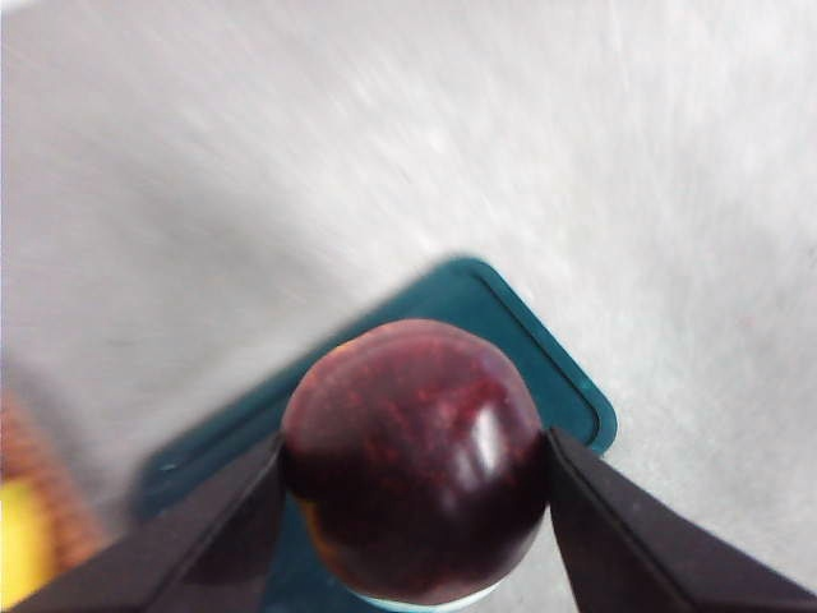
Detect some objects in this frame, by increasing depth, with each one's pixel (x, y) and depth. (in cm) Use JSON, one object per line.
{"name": "yellow fruit", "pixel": [27, 557], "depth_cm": 25.2}
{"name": "orange basket", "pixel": [28, 456], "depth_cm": 27.5}
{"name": "dark teal tray", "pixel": [469, 294], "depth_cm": 40.1}

